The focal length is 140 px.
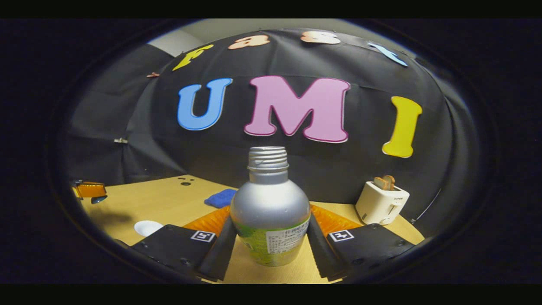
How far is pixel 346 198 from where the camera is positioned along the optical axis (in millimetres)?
487

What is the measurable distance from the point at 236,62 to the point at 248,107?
272 mm

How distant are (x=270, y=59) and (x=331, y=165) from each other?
0.540m

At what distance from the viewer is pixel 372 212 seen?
12.75 inches

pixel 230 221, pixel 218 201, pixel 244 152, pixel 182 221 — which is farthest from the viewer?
pixel 244 152

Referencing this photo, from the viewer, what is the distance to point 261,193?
8.6 cm

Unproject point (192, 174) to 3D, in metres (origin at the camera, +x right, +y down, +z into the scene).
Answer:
(-0.443, 0.139, 0.672)

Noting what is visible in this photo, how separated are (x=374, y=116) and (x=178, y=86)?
2.943 feet

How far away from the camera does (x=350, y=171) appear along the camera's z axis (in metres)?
0.451

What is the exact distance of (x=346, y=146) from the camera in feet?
1.428

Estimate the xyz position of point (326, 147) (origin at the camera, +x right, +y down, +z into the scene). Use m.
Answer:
(0.194, -0.020, 0.456)

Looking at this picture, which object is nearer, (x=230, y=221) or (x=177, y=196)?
(x=230, y=221)

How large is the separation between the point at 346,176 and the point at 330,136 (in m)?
0.184

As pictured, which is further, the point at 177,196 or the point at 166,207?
the point at 177,196

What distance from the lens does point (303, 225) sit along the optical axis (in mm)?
86

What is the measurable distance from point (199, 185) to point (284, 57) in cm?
77.1

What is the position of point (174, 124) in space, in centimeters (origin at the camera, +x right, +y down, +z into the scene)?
(-47.4, -16.0, 54.3)

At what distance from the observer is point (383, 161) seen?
40.1 cm

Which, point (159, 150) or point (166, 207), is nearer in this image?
point (166, 207)

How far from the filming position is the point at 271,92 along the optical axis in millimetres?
458

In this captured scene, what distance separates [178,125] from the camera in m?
0.549

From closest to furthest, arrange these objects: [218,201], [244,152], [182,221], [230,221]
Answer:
[230,221]
[182,221]
[218,201]
[244,152]

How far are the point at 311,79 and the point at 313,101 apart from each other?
10.3 centimetres
